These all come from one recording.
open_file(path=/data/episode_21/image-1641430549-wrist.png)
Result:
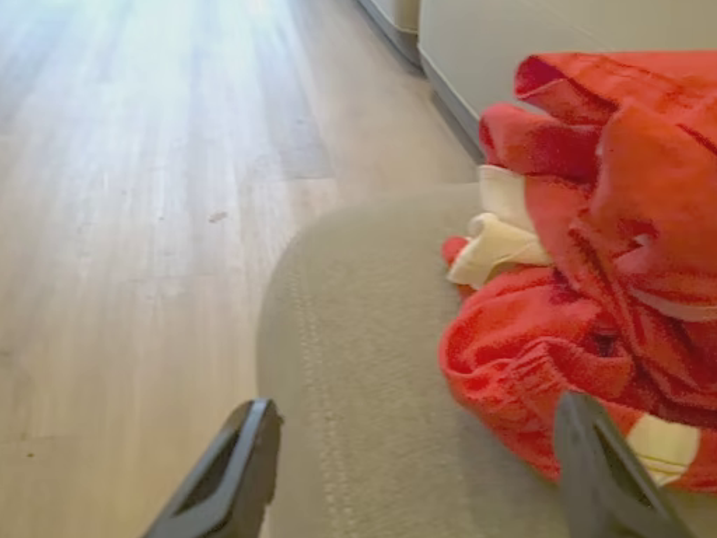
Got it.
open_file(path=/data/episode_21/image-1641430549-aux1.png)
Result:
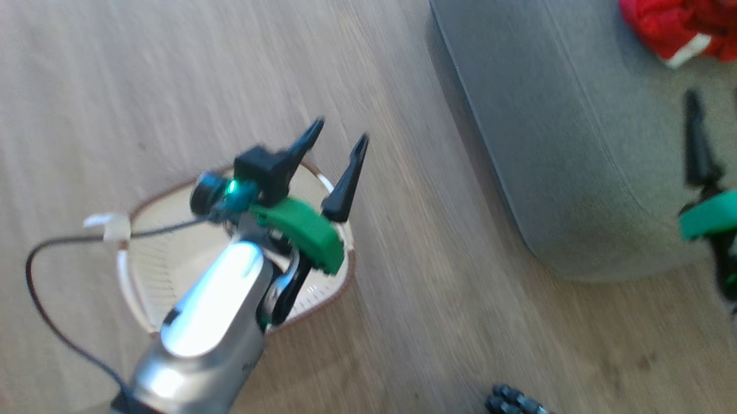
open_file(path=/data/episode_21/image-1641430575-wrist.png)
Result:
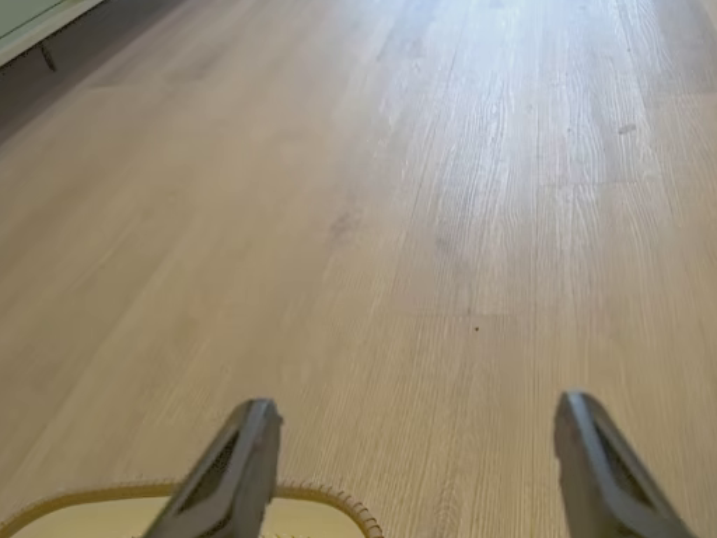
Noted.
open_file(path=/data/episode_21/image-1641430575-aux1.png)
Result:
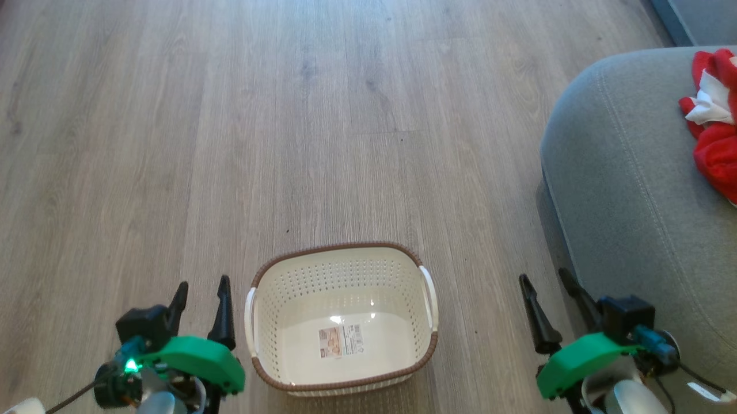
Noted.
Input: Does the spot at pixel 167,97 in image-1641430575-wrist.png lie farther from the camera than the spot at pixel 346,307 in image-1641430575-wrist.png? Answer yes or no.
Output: Yes
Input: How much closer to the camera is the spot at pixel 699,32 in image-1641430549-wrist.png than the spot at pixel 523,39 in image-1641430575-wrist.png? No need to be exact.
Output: 27 in
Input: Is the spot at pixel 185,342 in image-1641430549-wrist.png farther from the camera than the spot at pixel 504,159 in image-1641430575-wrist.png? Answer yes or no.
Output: No
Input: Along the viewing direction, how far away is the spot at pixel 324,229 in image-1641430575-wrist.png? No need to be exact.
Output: About 42 in
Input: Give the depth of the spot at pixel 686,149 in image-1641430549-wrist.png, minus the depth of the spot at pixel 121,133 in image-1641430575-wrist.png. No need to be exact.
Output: -51 in
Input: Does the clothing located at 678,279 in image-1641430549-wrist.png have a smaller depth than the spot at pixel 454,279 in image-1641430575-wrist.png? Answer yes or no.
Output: Yes
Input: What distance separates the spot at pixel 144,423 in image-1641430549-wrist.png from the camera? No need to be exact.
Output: About 32 in
